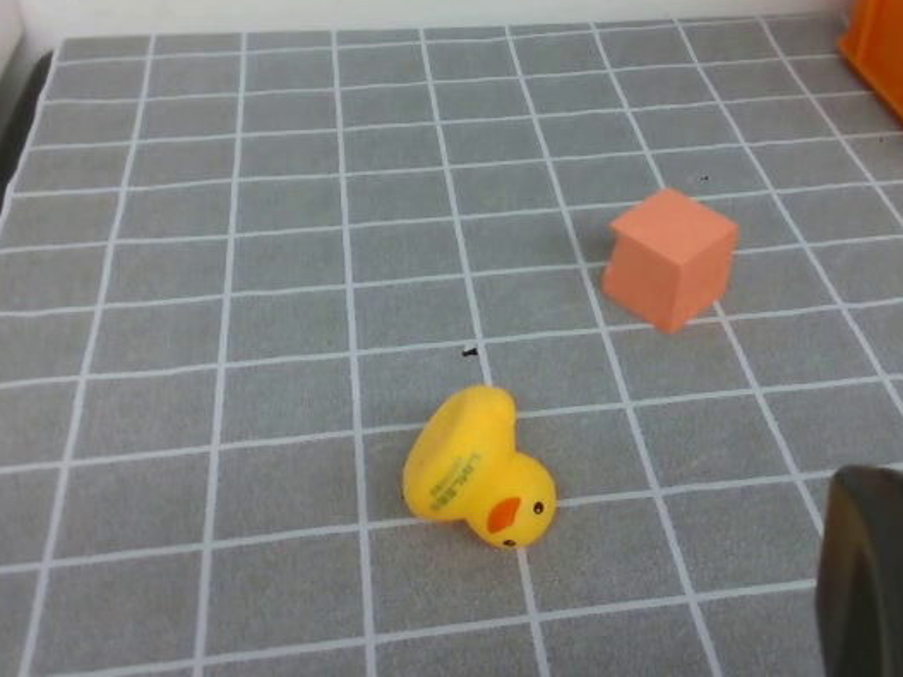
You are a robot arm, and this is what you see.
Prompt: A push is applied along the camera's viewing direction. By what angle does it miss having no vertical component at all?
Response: 43 degrees

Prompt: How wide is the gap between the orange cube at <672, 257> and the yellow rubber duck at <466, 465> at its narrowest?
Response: 4 inches

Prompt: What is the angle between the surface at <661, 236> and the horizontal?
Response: 2 degrees

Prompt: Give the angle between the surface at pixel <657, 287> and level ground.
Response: 89 degrees

